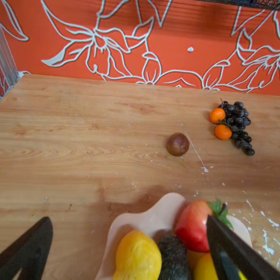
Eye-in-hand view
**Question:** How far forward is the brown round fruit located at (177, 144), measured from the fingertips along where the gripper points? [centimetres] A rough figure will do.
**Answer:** ~25 cm

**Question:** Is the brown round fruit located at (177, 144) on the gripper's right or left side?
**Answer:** right

